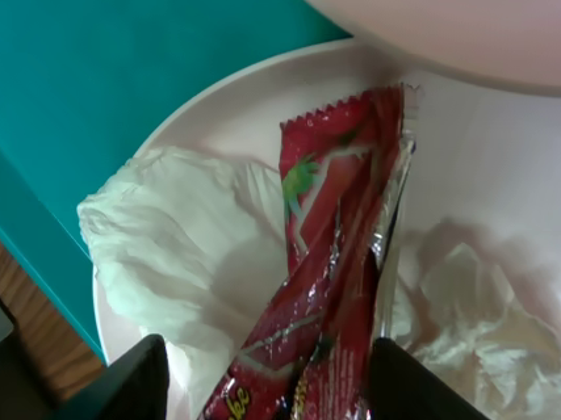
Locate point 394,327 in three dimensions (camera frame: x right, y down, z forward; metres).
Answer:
(0.028, 0.029, 0.106)

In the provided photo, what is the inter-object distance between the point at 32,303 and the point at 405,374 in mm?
186

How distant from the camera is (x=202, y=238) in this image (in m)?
0.115

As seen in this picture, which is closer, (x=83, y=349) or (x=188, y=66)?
(x=188, y=66)

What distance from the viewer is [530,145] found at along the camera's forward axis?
93 millimetres

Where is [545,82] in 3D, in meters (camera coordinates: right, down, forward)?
(0.035, -0.017, 0.056)

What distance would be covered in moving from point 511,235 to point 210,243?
0.075 m

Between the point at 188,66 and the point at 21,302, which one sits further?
the point at 21,302

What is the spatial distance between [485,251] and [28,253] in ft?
0.518

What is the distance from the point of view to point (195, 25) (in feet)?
0.391

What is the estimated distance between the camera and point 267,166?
4.49 inches

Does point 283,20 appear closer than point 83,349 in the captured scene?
Yes

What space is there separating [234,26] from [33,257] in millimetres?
117

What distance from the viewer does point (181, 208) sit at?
113mm

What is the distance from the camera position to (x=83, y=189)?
0.156 meters

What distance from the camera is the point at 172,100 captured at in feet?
0.426

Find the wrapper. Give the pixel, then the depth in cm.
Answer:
(329,257), 9.5 cm

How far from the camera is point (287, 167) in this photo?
10.8cm
